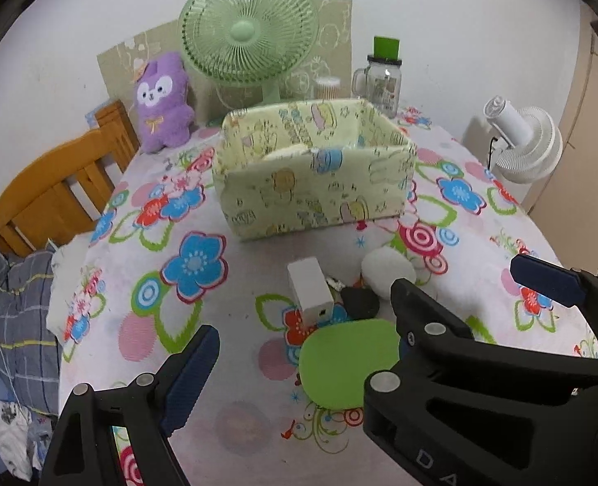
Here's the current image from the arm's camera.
Which lies at a shorter distance from the camera: the surface at 136,236 or the surface at 212,129? Reply in plain English.
Answer: The surface at 136,236 is closest.
Of the surface at 332,380 and the surface at 255,223, which sits deeper in the scene? Reply in plain English.
Answer: Farther: the surface at 255,223
closer to camera: the surface at 127,358 or the surface at 409,126? Reply in plain English.
Answer: I'd say the surface at 127,358.
